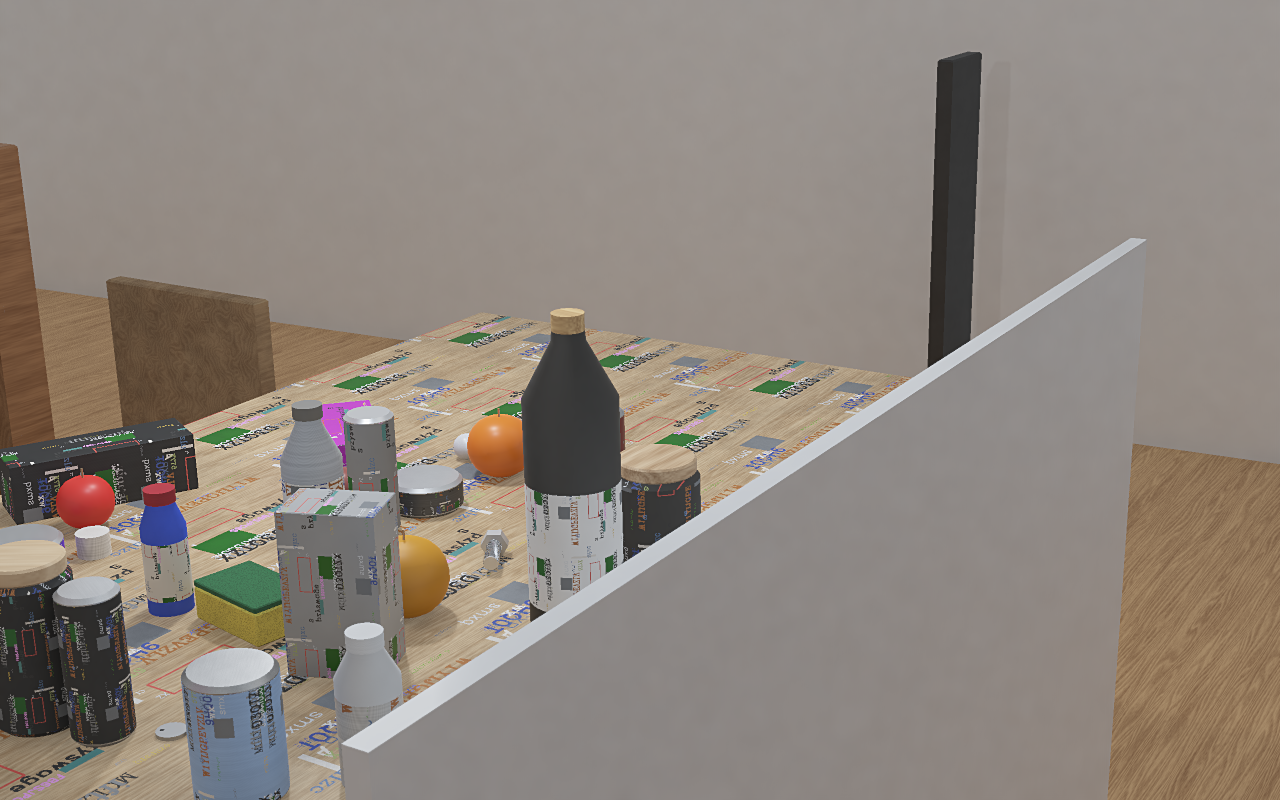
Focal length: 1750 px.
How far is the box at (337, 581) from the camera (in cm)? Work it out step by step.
Physical size ≈ 10.5 cm
Opposite edges: (280, 585), (400, 577)
Apparent size = √((400 − 280)² + (585 − 577)²) = 120 px
Distance from the camera = focal length × physical size / apparent size = 1750 × 10.5 / 120 = 153.1 cm
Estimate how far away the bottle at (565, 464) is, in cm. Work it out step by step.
Physical size ≈ 8.5 cm
Opposite edges: (524, 466), (620, 462)
Apparent size = √((620 − 524)² + (466 − 462)²) = 96 px
Distance from the camera = focal length × physical size / apparent size = 1750 × 8.5 / 96 = 154.9 cm
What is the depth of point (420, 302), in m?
5.44
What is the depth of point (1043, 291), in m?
4.46
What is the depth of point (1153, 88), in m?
4.19
